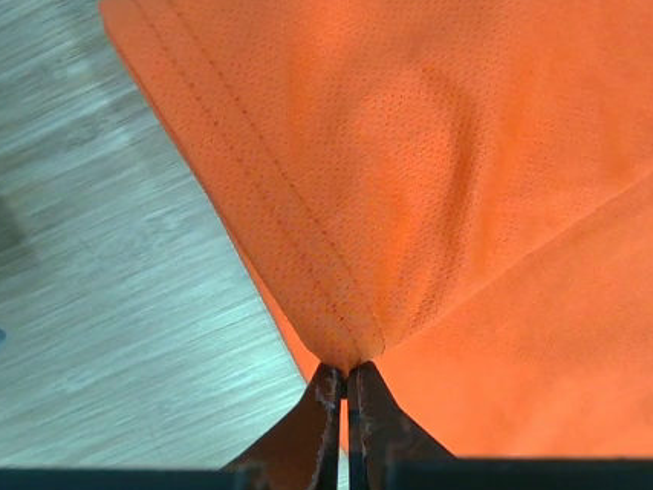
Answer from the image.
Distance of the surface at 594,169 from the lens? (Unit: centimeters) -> 17.9 centimeters.
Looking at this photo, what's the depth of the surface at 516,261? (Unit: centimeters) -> 18.3 centimeters.
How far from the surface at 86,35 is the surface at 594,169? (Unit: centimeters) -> 14.7 centimeters.
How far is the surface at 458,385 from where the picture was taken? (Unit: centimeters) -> 21.2 centimeters.
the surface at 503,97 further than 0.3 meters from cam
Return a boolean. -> False
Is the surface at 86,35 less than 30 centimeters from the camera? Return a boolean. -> True
